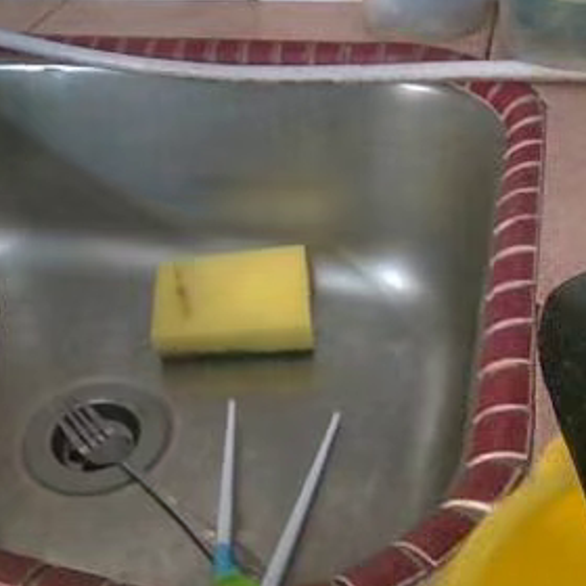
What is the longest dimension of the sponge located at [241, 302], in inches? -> 3.7 inches
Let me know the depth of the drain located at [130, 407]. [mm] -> 489 millimetres
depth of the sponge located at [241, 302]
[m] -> 0.503 metres
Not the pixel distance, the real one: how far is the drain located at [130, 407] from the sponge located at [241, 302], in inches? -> 3.5 inches
